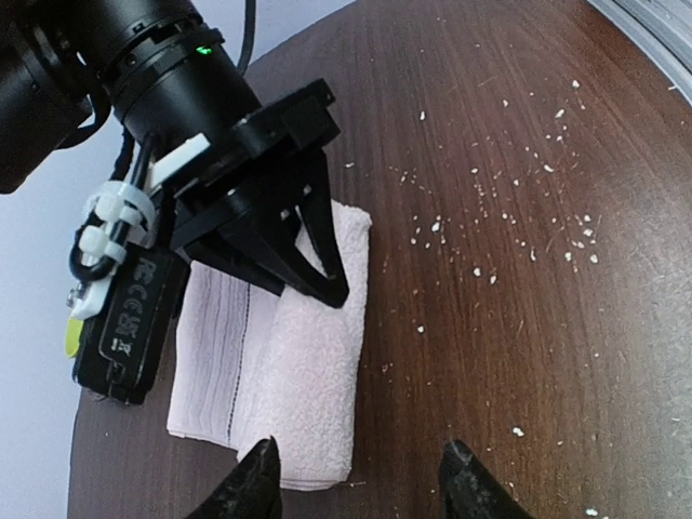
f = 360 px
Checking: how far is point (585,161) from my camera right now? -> 171 millimeters.
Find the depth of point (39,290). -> 390 millimeters.
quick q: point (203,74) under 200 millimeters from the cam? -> Yes.
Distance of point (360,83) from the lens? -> 326 millimeters.
